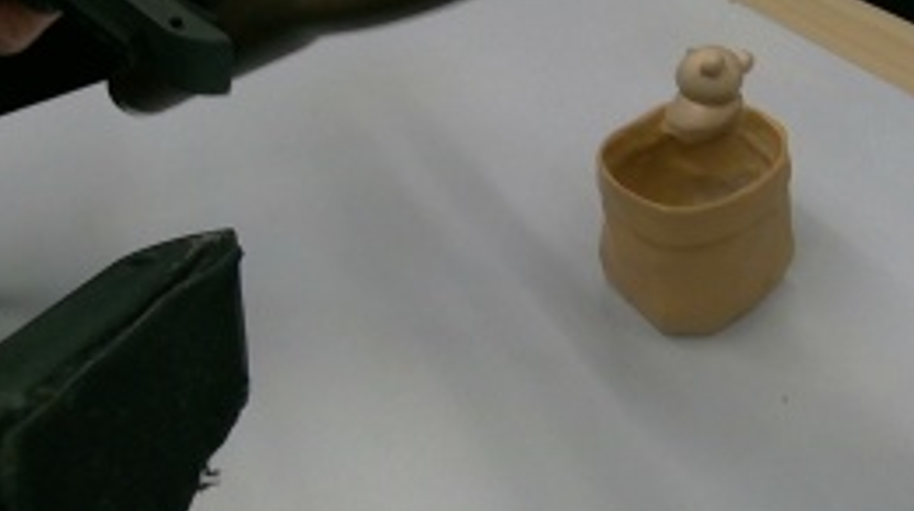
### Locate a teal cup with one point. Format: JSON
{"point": null}

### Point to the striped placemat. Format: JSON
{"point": null}

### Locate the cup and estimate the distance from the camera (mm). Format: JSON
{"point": [695, 215], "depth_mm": 278}

